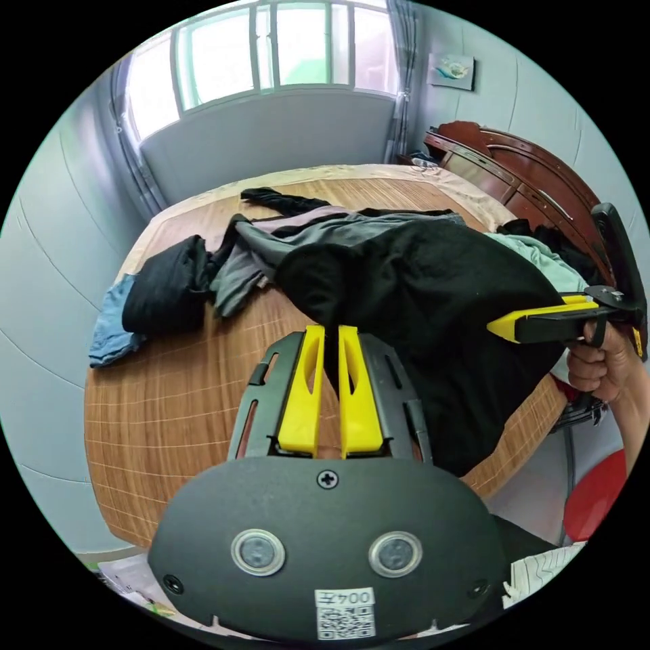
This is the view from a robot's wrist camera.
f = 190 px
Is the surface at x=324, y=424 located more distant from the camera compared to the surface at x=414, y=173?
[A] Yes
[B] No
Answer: [B]
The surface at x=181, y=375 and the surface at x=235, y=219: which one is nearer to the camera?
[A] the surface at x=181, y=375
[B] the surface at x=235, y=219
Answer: [A]
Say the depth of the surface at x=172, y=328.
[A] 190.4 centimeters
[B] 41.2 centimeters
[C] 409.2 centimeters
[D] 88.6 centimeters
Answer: [B]
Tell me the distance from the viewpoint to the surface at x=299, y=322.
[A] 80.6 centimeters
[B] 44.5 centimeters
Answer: [B]
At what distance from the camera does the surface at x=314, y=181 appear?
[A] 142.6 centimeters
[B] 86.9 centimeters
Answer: [B]
